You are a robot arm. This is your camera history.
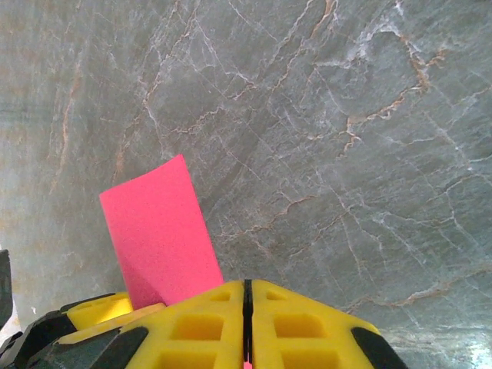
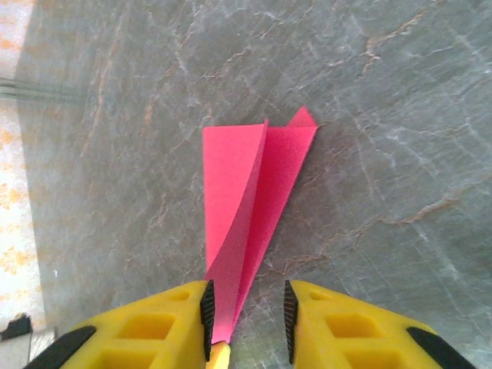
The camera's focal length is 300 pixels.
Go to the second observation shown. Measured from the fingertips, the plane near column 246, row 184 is 3.5 inches away.
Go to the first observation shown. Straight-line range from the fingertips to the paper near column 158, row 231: 5.5 inches.
